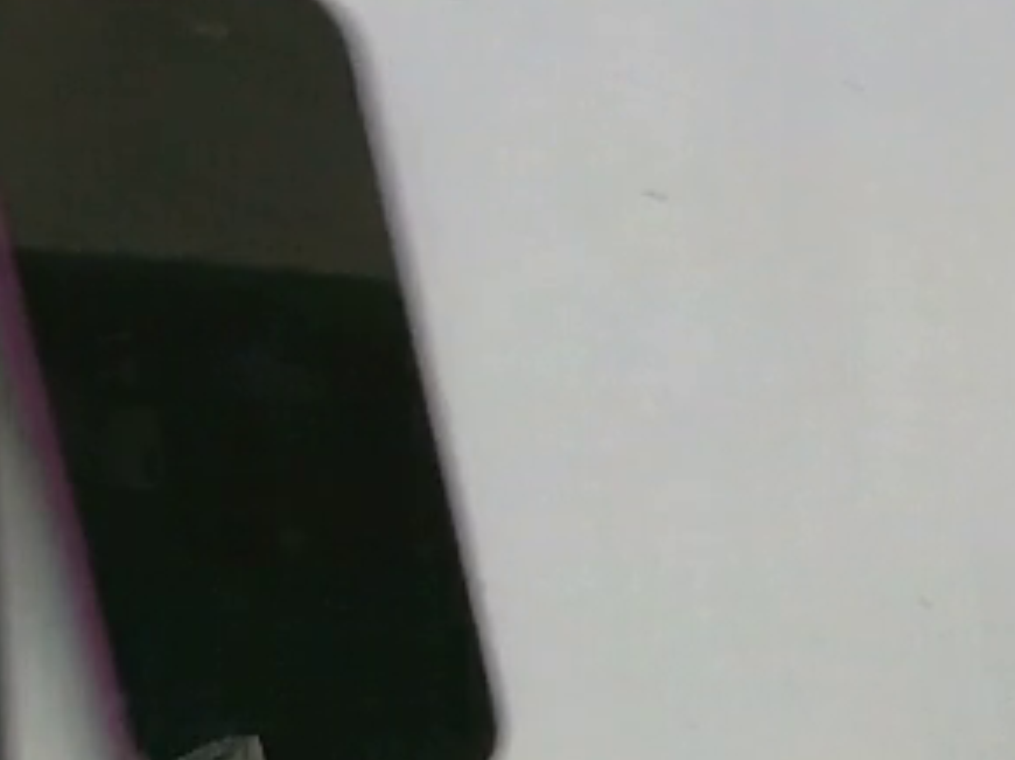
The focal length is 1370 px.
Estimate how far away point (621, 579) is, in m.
0.285
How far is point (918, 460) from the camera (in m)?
0.339
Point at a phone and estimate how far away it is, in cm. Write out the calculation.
Location: (166, 183)
Edges: (51, 441), (419, 355)
Span in the image = √((419 − 51)² + (441 − 355)²) = 378 px
Real span ≈ 6.6 cm
Distance = focal length × real span ÷ span in the image = 1370 × 6.6 ÷ 378 = 23.9 cm
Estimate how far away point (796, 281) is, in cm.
31.7
